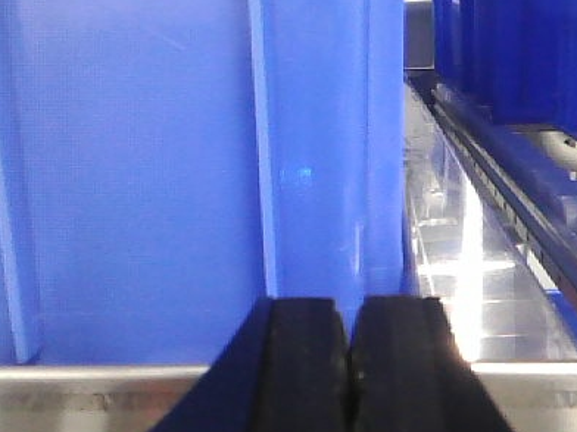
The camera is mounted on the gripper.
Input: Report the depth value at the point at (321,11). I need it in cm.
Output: 18.7 cm
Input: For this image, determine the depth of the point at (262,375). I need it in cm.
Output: 9.3 cm
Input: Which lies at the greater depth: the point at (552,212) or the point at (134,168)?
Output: the point at (552,212)
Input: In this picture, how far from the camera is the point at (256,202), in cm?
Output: 19.5 cm
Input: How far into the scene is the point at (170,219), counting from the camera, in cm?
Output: 20.9 cm
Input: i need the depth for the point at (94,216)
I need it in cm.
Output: 20.7 cm
